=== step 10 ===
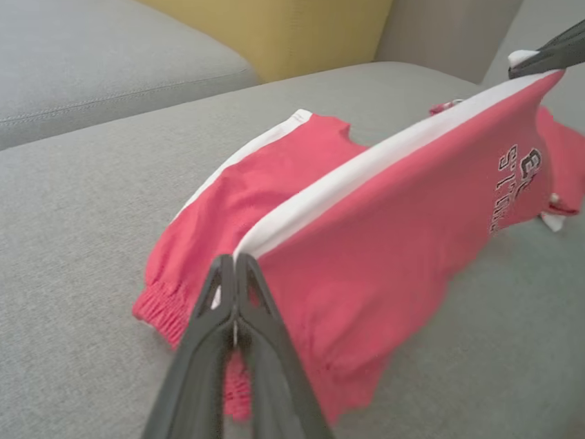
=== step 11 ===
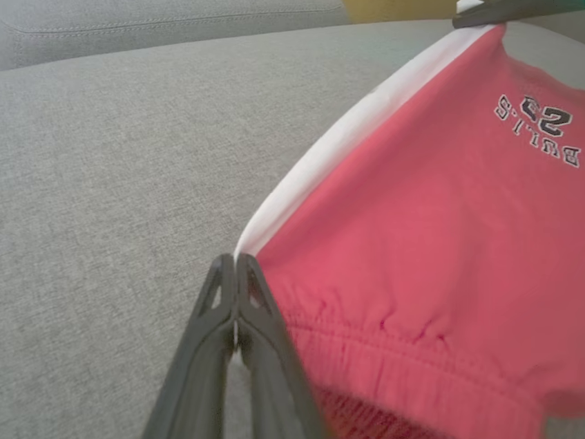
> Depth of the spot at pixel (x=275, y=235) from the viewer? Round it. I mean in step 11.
approx. 5 inches
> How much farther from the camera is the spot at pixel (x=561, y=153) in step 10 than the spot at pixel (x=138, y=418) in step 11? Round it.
12 inches
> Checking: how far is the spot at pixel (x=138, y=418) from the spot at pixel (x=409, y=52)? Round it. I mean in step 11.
approx. 14 inches
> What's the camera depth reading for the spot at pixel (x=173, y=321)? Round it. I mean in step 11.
approx. 5 inches
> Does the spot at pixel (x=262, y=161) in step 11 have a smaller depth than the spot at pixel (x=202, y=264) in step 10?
yes
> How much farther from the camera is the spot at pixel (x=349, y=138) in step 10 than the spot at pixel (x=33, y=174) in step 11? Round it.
9 inches
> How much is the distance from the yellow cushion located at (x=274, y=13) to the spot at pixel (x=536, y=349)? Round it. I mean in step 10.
approx. 27 inches
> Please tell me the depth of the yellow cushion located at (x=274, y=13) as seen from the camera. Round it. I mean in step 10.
approx. 27 inches
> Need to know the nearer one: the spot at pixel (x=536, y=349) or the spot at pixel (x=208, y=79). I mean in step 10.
the spot at pixel (x=536, y=349)
